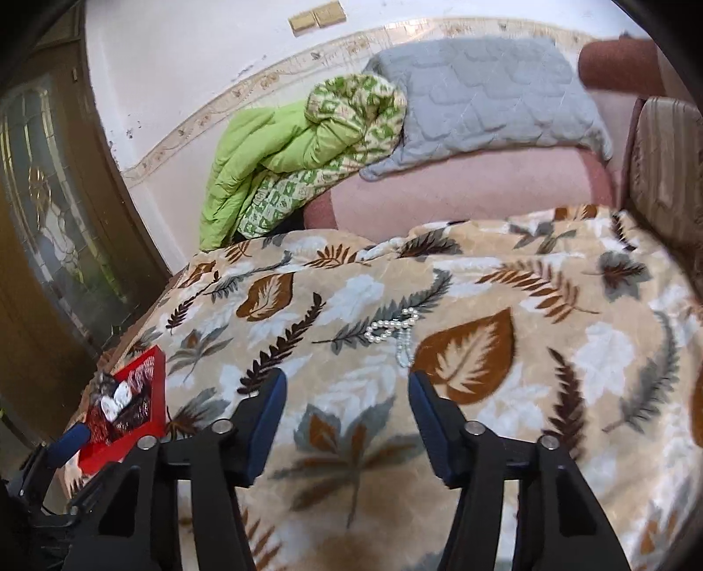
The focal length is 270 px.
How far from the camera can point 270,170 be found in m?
0.67

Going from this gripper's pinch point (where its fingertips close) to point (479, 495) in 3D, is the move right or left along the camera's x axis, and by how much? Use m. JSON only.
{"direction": "right", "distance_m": 0.031}

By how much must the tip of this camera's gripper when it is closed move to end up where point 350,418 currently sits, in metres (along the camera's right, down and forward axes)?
(0.004, 0.090, 0.151)

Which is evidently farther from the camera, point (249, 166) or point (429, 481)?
point (249, 166)

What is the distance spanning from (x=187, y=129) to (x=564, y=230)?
124.0cm

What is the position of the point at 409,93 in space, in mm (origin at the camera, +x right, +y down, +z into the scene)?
(140, -470, 454)

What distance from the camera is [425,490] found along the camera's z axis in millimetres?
185

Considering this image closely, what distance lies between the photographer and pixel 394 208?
0.55 metres

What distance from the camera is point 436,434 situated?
0.262 ft

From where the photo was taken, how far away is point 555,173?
1.352 feet

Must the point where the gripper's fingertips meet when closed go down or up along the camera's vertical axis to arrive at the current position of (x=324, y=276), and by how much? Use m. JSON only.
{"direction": "up", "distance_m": 0.087}

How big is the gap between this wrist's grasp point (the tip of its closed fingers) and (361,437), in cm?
16.3

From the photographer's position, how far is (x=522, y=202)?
1.510ft

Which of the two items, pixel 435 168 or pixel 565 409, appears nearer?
pixel 565 409

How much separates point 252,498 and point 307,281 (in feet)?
1.22

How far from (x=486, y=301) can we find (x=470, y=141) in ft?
1.18

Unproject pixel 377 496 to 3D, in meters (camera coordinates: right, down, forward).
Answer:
(0.026, 0.165, 0.189)

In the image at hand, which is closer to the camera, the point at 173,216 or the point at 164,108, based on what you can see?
the point at 164,108

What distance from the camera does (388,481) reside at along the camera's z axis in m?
0.20

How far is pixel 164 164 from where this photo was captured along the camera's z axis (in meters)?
0.86

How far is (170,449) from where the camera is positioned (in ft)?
0.21

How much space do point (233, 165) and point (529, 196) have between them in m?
0.74

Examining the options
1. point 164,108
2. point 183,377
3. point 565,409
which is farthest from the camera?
point 164,108

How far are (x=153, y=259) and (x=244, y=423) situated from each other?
1321 mm

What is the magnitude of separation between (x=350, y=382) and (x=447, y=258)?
284 millimetres

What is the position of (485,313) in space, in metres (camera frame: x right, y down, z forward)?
(0.192, 0.013, 0.338)

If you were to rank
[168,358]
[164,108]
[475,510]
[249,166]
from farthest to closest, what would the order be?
[164,108], [249,166], [168,358], [475,510]
